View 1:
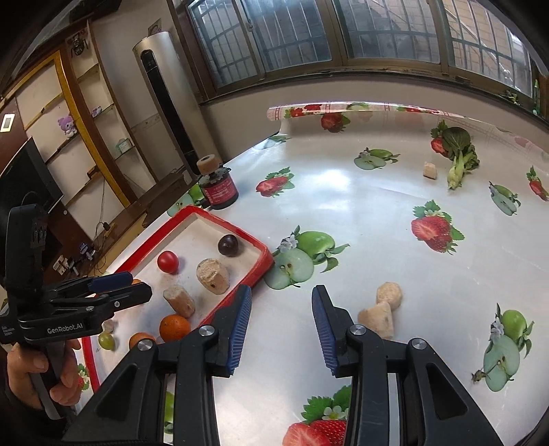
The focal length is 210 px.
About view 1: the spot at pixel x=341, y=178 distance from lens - 33 cm
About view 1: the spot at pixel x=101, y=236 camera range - 146 cm
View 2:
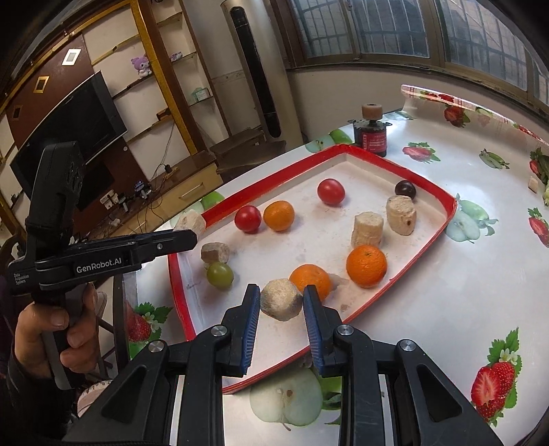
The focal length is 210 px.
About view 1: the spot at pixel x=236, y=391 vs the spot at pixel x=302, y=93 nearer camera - The spot at pixel x=236, y=391
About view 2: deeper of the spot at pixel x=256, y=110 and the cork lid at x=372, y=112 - The spot at pixel x=256, y=110
